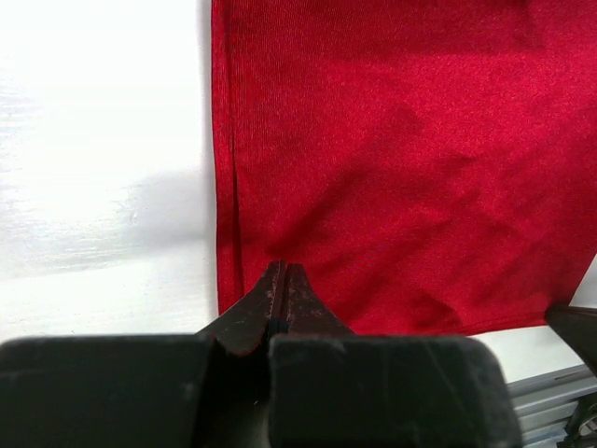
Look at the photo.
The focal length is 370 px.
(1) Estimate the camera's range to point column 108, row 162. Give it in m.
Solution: 0.142
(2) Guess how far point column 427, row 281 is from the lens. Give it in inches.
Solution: 8.5
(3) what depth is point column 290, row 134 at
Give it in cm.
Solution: 15.5
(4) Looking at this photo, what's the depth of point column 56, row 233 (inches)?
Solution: 5.9
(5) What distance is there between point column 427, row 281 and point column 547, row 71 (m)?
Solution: 0.124
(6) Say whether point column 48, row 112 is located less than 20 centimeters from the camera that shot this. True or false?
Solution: True.
